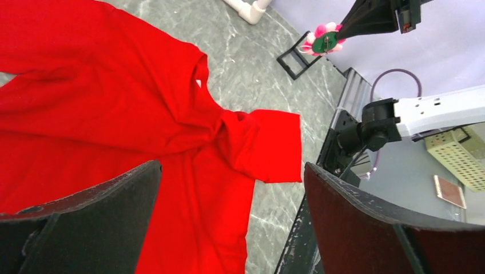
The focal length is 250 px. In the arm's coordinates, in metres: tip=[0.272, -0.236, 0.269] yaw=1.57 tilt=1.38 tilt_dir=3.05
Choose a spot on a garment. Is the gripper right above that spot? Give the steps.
Garment: at (108, 105)
Spot straight below the gripper: (159, 220)
Error right in the picture ~ -0.103 m
Error up in the picture ~ 0.156 m
Picture right, in the arm's axes = (cos(yaw), sin(yaw)) = (cos(1.57), sin(1.57)) = (0.001, 1.000)
Picture up, in the arm's axes = (-sin(yaw), cos(yaw)) = (-1.000, 0.001)
Move = error right * picture right + error up * picture up = -0.103 * (0.001, 1.000) + 0.156 * (-1.000, 0.001) = (-0.156, -0.103) m
New position = tip + move = (0.272, -0.236) + (-0.156, -0.103) = (0.116, -0.339) m
Length of the move = sqrt((-0.156)**2 + (-0.103)**2) = 0.187 m
Lined up (within 0.02 m)? 0.187 >= 0.02, so no
